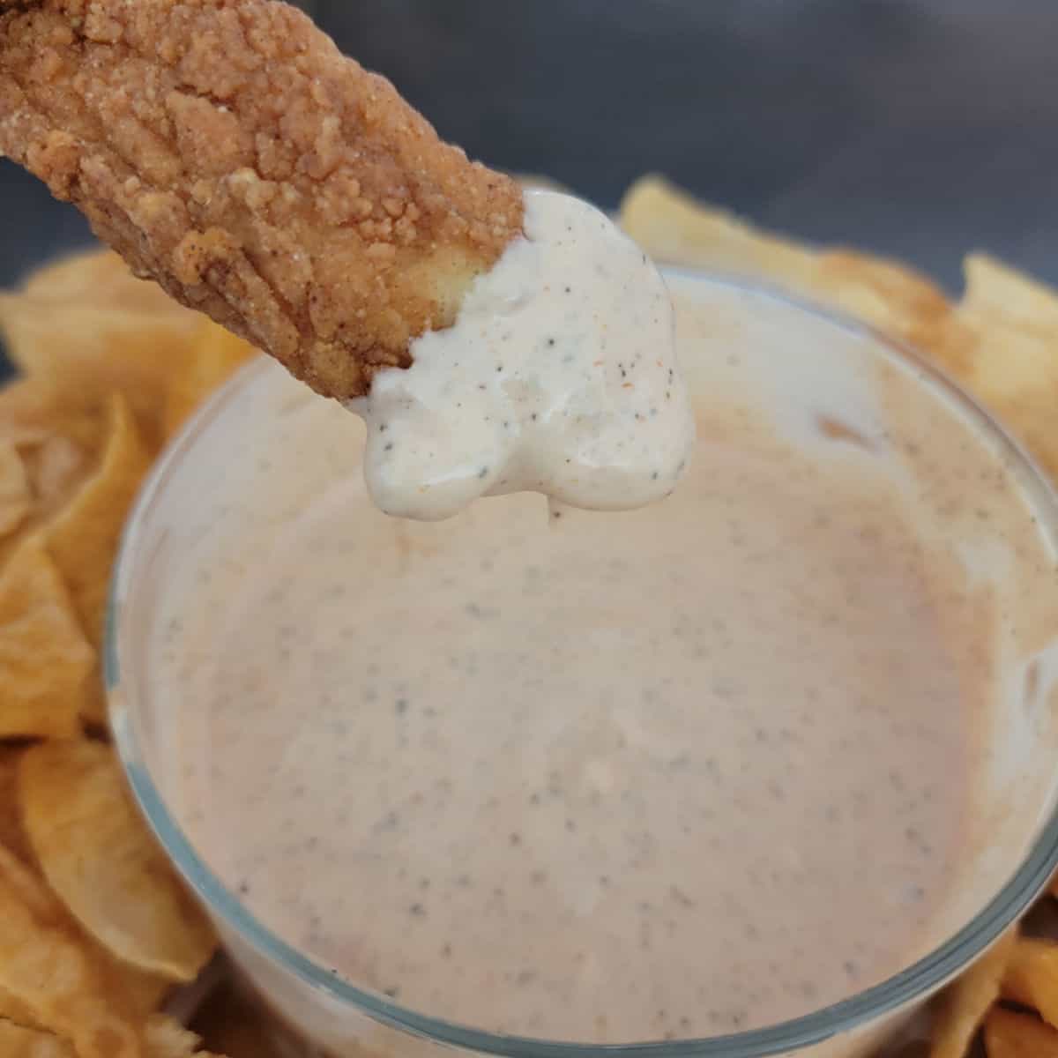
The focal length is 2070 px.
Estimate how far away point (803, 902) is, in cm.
19.6
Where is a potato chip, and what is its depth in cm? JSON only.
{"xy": [783, 263], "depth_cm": 25.4}
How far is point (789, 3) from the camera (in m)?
0.31
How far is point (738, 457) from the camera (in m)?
0.24
